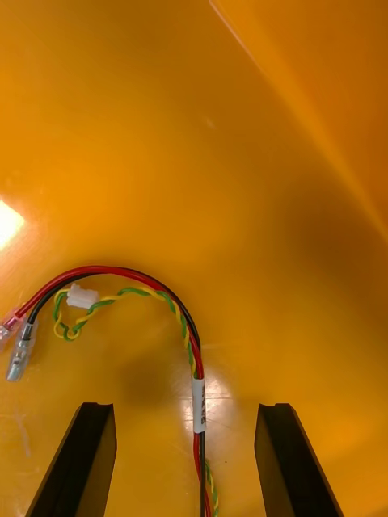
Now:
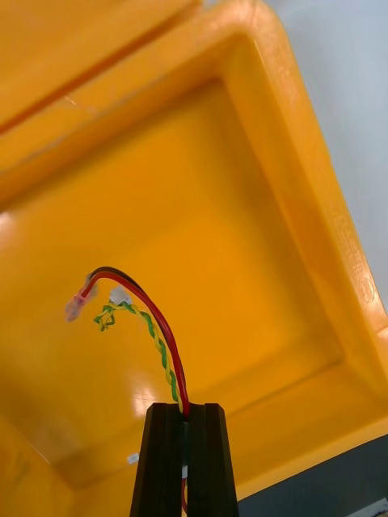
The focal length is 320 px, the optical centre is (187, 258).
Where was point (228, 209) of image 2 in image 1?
[141, 160]
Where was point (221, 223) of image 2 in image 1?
[136, 202]
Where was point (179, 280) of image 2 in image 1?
[82, 356]
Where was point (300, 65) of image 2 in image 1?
out of view
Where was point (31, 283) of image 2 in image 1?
out of view
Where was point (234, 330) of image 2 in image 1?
[243, 434]
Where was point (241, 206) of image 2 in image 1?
[174, 142]
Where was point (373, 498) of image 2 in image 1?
out of view
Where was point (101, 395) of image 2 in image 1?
out of view
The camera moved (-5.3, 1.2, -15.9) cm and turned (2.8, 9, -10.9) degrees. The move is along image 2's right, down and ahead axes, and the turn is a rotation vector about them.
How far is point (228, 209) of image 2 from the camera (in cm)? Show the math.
Match in image 1: (141, 160)
Lens distortion: small
Corrected for the turn = (141, 160) rotated by (-2.8, -9, 10.9) degrees = (108, 162)
Disparity in x = 108 − 228 = -120 px
Pixels from centre = 108 − 187 = -79 px
Depth = (focal length × move right − pixels from centre × move ahead) / disparity = (320 × (-5.3) − (-79) × (-15.9)) / (-120) = (-1696 − 1256.1) / (-120) = -2952.1 / (-120) = 24.6 cm
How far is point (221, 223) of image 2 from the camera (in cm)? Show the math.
Match in image 1: (136, 202)
Lens distortion: small
Corrected for the turn = (136, 202) rotated by (-2.8, -9, 10.9) degrees = (94, 203)
Disparity in x = 94 − 221 = -127 px
Pixels from centre = 94 − 187 = -93 px
Depth = (focal length × move right − pixels from centre × move ahead) / disparity = (320 × (-5.3) − (-93) × (-15.9)) / (-127) = (-1696 − 1478.7) / (-127) = -3174.7 / (-127) = 25.0 cm
